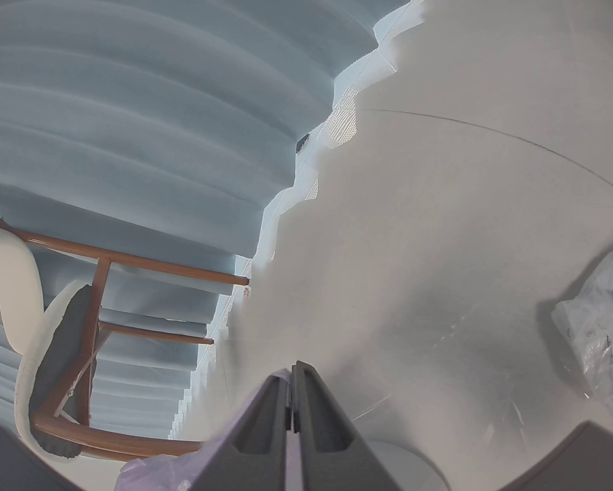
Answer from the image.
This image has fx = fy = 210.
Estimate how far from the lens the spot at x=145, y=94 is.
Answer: 11.6 in
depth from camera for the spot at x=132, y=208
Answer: 14.8 in
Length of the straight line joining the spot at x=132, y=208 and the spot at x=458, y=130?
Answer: 23.6 in
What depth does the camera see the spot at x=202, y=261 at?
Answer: 22.6 in
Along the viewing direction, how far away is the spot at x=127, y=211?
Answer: 14.5 in
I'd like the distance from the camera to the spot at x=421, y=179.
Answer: 10.3 in
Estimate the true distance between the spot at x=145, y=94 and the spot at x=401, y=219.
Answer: 19.8 in
